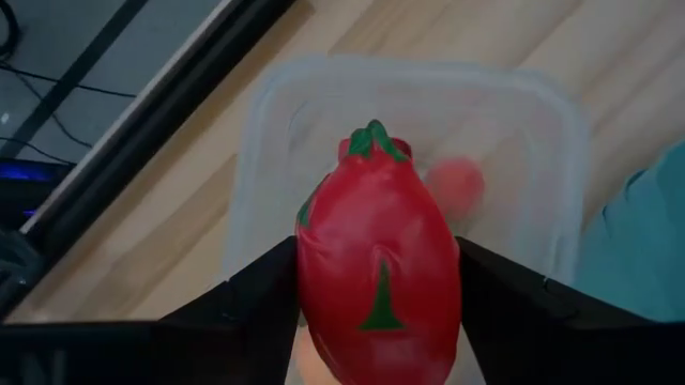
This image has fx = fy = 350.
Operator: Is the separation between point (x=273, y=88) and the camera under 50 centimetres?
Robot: Yes
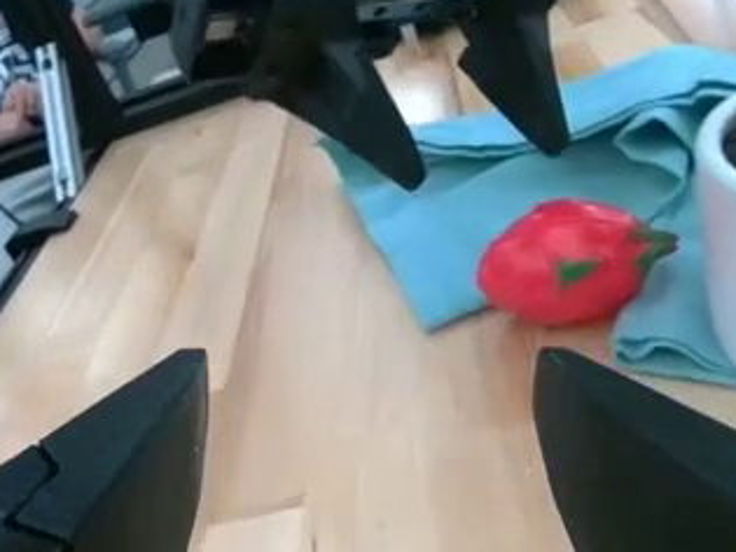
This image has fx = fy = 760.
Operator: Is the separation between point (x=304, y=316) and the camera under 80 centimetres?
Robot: Yes
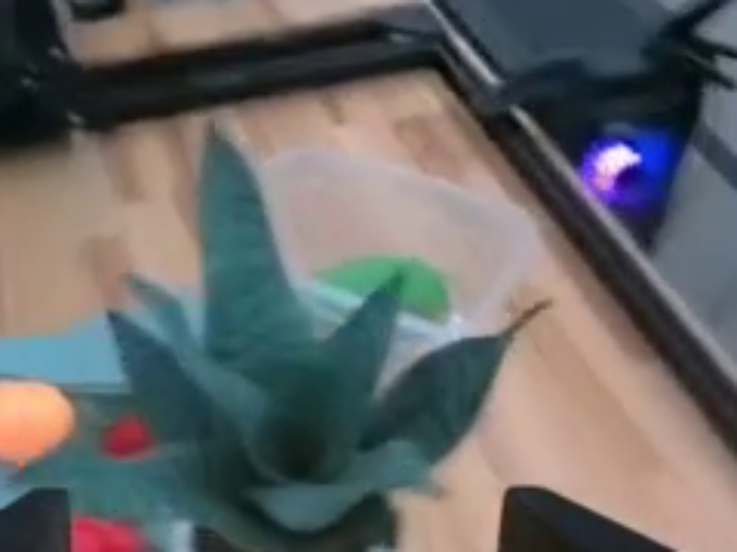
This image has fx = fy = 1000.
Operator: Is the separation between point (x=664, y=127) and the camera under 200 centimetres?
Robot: Yes
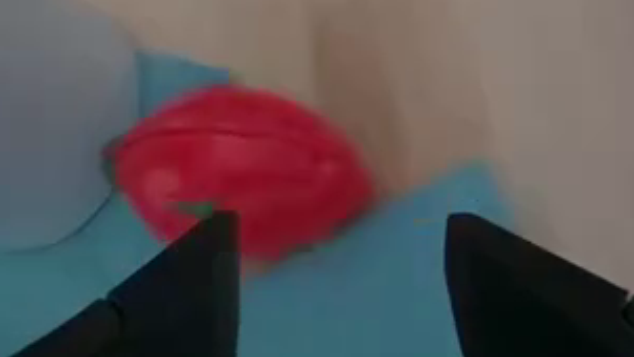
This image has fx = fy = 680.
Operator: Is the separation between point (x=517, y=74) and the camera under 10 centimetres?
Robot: No
